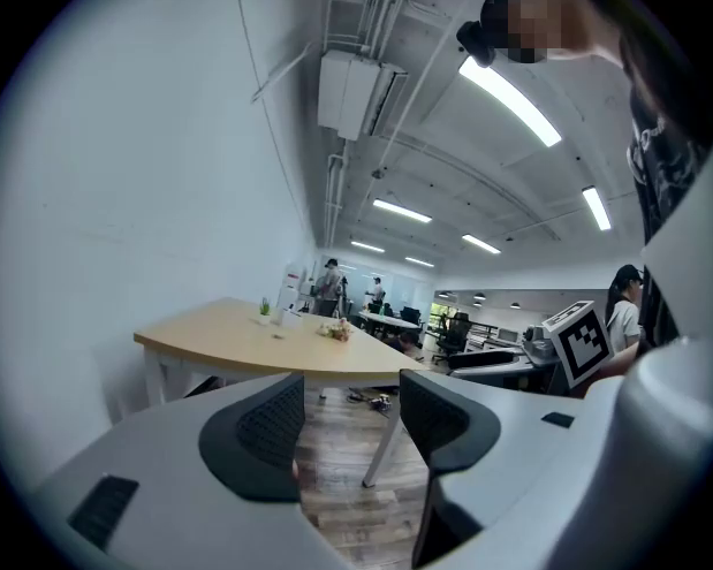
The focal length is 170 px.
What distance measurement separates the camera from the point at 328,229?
5.086m

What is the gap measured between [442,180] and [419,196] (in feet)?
2.793

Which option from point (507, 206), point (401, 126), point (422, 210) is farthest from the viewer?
point (422, 210)

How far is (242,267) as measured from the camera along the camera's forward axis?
1.421 meters

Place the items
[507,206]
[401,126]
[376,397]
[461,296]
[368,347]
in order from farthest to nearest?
[461,296], [507,206], [401,126], [376,397], [368,347]

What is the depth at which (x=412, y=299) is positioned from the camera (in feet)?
17.809

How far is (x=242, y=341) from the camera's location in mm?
499

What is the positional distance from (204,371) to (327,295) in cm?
336.4

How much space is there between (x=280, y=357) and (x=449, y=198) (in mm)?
4574

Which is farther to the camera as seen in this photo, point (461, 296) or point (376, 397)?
point (461, 296)

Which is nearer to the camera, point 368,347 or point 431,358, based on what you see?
point 368,347

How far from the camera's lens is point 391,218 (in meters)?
5.286

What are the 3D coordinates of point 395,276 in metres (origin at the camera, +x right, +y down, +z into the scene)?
(1.253, -0.258, 5.489)

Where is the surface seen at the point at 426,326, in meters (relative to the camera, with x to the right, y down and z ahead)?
(2.243, 1.325, 5.266)

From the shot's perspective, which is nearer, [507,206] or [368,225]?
[507,206]

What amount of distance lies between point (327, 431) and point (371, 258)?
16.201 ft

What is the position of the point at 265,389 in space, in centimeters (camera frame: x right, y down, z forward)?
(-4.2, 4.8, 6.7)

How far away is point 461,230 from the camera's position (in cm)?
483.6

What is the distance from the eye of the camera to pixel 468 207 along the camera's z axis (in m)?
3.672

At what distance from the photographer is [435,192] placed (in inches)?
140.69

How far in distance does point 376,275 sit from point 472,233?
3352 mm

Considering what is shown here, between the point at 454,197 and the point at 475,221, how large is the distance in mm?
1225

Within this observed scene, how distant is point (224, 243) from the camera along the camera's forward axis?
1.045 meters
